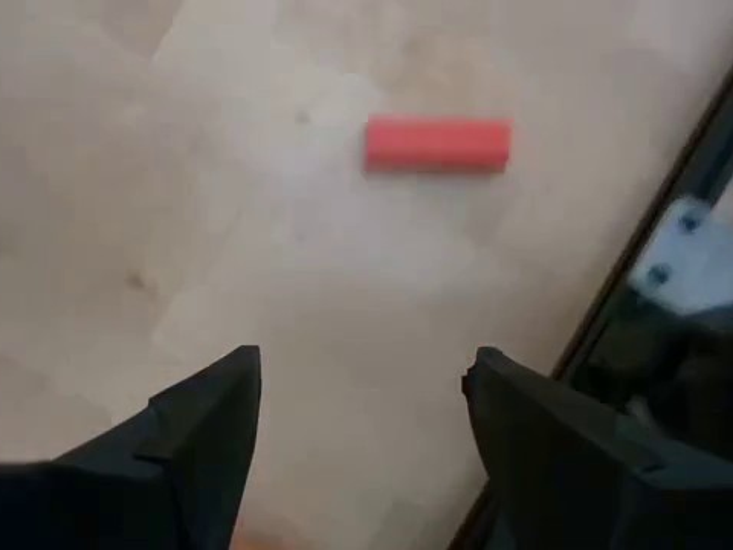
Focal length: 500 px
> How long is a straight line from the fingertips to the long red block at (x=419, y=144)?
18.9 cm.
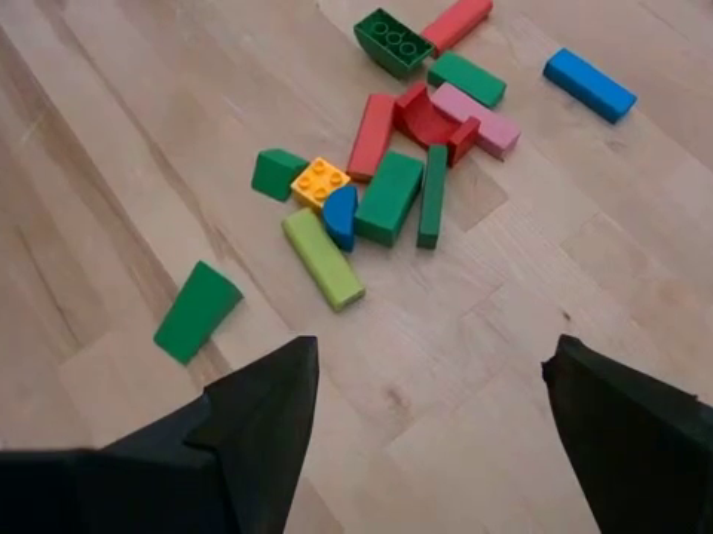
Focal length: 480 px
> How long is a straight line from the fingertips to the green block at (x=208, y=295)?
25.2 cm.
